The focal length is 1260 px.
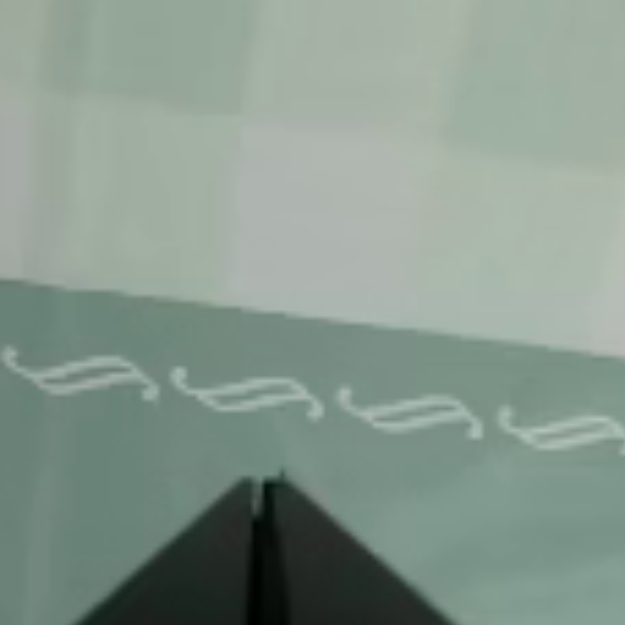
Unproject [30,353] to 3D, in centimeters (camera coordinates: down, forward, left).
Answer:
(0.9, 26.8, 6.1)

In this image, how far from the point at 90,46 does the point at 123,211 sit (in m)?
0.035

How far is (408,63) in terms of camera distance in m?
0.251

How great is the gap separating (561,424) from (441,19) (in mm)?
98

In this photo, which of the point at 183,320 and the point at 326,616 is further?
the point at 183,320

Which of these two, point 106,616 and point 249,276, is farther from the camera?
point 249,276

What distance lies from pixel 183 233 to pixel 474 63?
0.225ft

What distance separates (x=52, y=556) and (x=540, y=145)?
0.144 metres

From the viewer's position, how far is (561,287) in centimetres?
27.6

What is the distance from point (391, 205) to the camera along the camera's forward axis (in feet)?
0.865

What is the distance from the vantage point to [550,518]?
11.80 inches

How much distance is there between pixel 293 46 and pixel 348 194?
33 mm

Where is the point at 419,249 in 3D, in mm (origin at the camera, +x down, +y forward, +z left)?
(-13, 269, -23)

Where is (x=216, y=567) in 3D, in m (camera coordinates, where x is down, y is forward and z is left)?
(0.032, 0.158, 0.012)

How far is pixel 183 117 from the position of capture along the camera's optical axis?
0.822 feet

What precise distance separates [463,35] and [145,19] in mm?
63

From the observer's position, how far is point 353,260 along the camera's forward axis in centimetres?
26.8

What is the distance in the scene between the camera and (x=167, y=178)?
0.255 metres

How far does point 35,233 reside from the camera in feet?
0.840

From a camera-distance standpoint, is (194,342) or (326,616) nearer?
(326,616)

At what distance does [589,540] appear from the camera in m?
0.303
